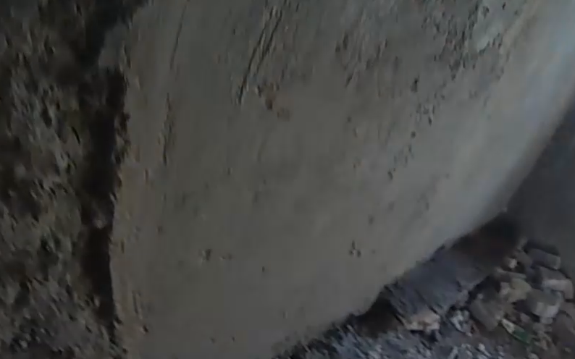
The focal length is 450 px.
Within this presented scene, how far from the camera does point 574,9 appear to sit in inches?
48.06

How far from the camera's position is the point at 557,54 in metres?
1.369

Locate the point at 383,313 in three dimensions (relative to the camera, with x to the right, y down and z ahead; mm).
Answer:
(385, 537, 1707)

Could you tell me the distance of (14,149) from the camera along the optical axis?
1.345ft

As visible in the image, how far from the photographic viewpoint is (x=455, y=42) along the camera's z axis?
0.861 m

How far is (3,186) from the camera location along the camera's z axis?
424 millimetres

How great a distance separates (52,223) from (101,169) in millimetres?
95

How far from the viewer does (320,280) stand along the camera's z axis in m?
1.163

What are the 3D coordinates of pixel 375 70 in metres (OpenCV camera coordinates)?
(0.145, -0.190, 0.741)

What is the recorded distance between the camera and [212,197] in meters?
0.671

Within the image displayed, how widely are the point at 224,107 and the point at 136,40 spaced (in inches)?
6.79

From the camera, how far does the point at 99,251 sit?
578 millimetres

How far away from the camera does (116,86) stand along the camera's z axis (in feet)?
1.500

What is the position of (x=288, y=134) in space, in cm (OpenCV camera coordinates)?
(0.1, -7.1, 69.6)
